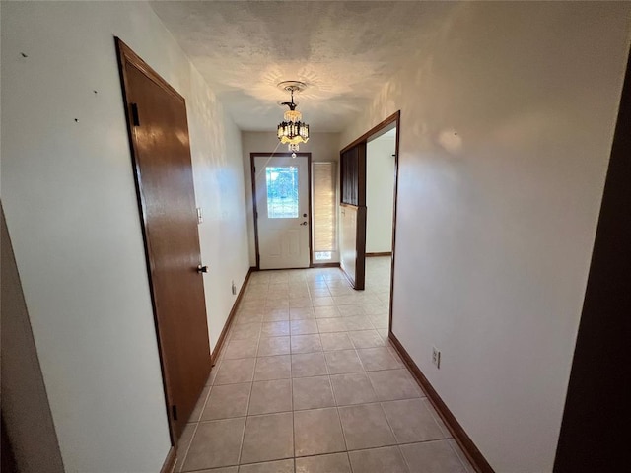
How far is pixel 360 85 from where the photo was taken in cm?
232

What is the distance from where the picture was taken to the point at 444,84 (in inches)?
59.4

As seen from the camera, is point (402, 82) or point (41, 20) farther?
point (402, 82)

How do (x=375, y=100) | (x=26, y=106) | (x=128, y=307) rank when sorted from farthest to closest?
(x=375, y=100) > (x=128, y=307) > (x=26, y=106)

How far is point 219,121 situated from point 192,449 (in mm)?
2679

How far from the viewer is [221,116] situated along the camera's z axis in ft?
9.08

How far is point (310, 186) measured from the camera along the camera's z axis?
4406 millimetres

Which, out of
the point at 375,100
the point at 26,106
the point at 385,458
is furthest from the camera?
the point at 375,100

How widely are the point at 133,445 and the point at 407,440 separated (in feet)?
4.47

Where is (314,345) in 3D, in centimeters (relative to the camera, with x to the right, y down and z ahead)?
(-1, 99, 239)

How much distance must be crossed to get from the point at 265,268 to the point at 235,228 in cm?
148

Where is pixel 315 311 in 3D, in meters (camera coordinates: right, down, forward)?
(0.01, 0.88, 3.04)

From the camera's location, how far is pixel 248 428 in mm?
1572

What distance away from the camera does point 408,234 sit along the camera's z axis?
202 centimetres

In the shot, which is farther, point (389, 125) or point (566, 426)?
point (389, 125)

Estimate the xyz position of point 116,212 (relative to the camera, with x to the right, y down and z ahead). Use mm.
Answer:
(-758, -92, 1000)

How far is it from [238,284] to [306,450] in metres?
2.24

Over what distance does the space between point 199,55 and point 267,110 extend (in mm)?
1312

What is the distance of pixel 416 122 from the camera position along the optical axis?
1834mm

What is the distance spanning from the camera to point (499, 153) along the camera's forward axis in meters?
1.13

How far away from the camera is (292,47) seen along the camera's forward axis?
1679 mm

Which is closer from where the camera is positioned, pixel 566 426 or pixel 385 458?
pixel 566 426

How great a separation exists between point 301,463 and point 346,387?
602 millimetres
